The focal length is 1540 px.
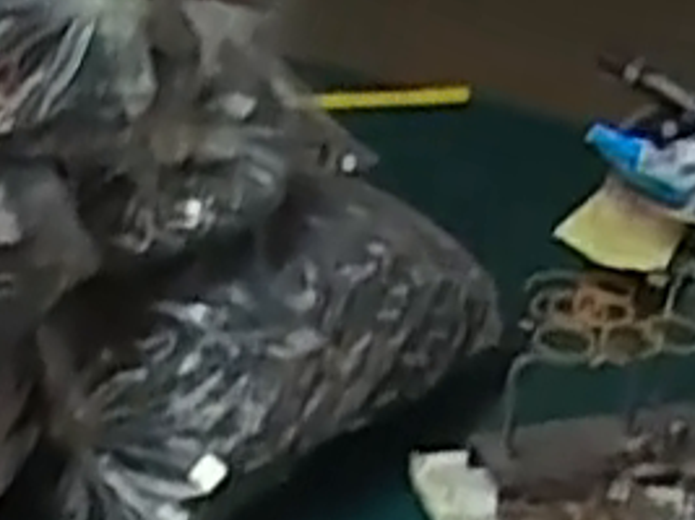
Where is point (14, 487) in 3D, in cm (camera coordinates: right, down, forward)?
(-14.4, 9.9, 66.5)

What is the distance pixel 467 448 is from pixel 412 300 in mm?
71

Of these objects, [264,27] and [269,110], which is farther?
[264,27]

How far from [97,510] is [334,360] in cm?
11.9

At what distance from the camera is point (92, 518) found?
2.139 ft

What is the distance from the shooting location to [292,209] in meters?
0.71

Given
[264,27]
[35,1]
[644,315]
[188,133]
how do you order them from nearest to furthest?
[35,1] → [188,133] → [644,315] → [264,27]

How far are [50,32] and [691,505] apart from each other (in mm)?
333

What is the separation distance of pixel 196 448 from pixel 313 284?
0.09 m

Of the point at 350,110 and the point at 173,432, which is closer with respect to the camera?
the point at 173,432

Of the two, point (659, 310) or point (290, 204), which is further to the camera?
point (659, 310)

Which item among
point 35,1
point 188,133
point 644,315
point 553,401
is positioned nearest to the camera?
point 35,1

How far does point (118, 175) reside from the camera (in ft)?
2.12

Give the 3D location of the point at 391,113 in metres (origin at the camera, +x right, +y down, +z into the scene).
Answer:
(0.029, -0.098, 1.032)

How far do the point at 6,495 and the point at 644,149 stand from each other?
387mm

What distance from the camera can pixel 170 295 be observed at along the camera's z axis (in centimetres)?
68.4

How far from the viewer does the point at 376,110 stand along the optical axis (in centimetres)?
103.2

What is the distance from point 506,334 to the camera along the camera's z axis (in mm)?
787

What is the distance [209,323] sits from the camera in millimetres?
643

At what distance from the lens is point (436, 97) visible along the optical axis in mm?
1061

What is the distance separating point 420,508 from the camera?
2.310 feet

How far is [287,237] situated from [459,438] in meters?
0.12

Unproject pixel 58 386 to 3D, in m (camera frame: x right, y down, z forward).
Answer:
(-0.123, 0.054, 0.655)
